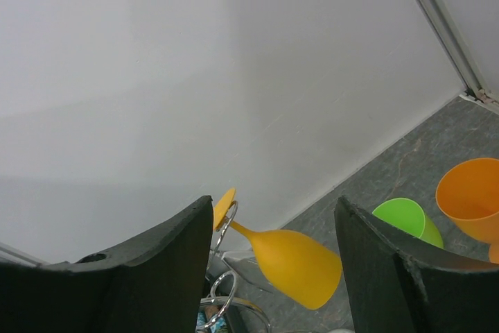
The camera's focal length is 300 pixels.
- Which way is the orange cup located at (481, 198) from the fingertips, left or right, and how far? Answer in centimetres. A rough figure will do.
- 26 cm right.
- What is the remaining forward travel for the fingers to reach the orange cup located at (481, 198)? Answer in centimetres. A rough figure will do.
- Around 13 cm.
